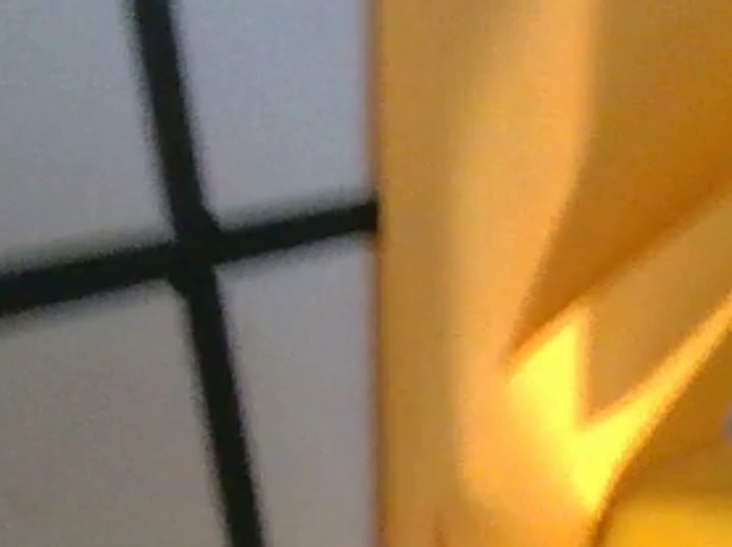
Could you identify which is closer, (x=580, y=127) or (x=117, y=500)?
(x=117, y=500)

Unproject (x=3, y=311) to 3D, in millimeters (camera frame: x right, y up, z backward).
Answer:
(-23, -3, -69)

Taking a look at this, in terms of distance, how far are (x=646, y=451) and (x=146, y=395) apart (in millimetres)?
65

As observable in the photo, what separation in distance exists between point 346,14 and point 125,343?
33 millimetres

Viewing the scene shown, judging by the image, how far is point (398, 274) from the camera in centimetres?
9.2

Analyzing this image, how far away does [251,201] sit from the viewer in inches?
3.25

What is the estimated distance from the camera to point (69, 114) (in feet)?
0.237

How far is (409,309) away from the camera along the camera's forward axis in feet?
0.307

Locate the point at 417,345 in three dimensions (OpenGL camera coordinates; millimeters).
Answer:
(5, -7, -94)

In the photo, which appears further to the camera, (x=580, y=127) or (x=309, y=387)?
(x=580, y=127)

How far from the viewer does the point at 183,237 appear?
0.078 m

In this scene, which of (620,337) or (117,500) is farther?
(620,337)

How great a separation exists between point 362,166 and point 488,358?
0.023 metres

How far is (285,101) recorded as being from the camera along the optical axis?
85 mm

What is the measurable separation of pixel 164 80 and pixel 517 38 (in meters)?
0.039

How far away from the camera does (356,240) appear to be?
90mm

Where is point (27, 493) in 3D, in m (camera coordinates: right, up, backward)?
(-0.022, -0.015, -0.070)

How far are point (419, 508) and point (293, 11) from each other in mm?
44

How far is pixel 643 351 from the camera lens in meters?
0.115

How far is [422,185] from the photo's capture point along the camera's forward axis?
0.309 feet
